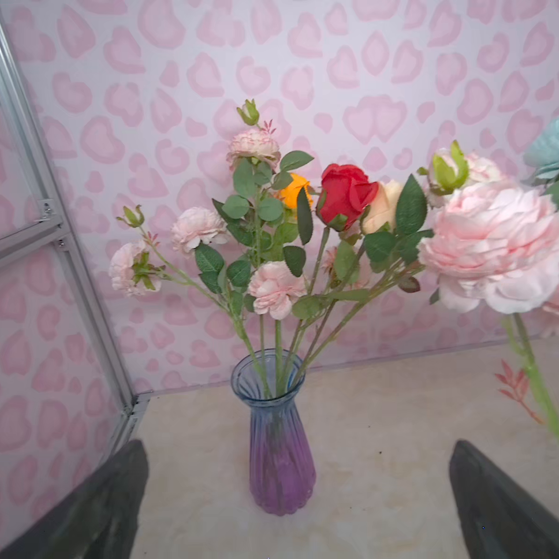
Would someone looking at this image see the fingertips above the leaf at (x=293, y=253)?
No

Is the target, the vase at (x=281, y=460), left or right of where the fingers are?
Left

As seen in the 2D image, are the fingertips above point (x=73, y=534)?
Yes

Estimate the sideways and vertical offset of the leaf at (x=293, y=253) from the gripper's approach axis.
0.1 inches right / 1.4 inches down

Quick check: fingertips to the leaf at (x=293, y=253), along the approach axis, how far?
9.6 inches

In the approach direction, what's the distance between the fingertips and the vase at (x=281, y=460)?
8.9 inches

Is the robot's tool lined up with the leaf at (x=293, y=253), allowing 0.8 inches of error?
No

